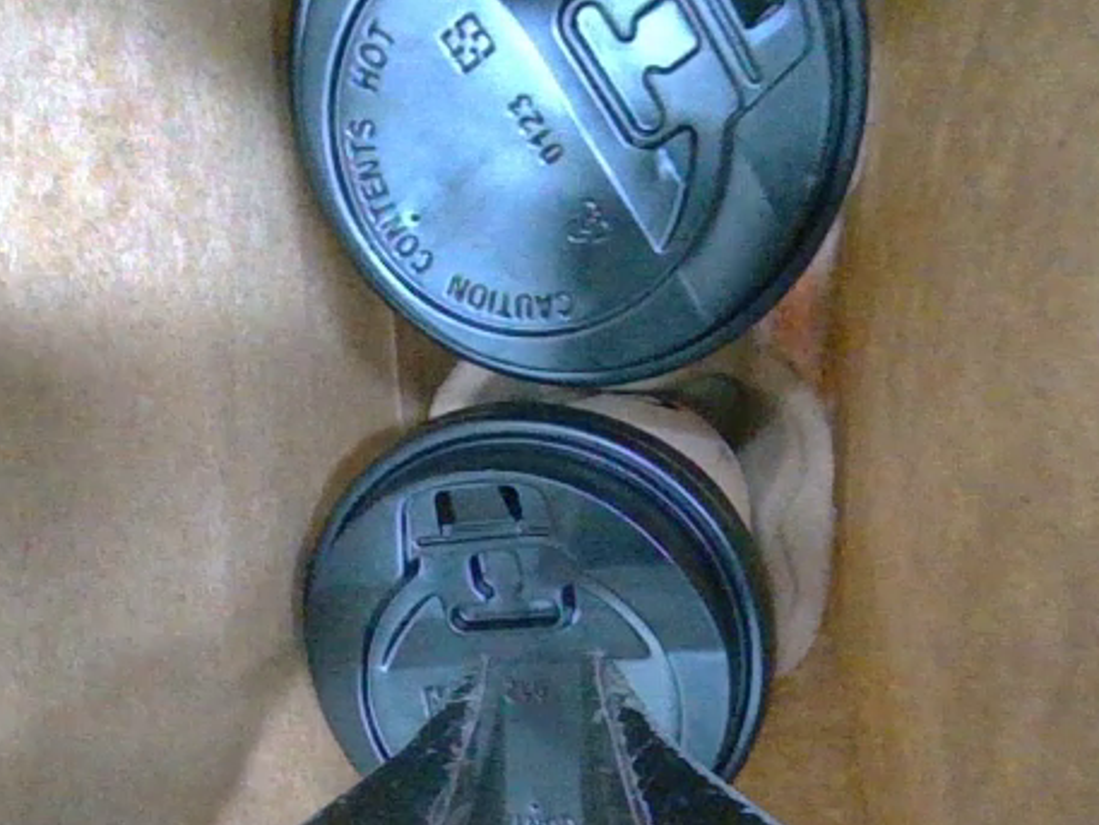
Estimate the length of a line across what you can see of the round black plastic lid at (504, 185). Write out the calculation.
Real size ≈ 8.9 cm
Edge pixels: (316, 185), (845, 185)
Apparent size = 845 - 316 = 529 px
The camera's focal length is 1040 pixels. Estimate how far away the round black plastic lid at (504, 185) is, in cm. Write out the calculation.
Depth = focal length · real size / apparent size = 1040 · 8.9 / 529 = 17.5 cm
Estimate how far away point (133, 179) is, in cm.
14.2
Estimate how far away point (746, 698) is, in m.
0.190
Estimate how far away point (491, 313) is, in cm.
18.9
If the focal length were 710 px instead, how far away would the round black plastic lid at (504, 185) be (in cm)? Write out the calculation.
Depth = focal length · real size / apparent size = 710 · 8.9 / 529 = 11.9 cm
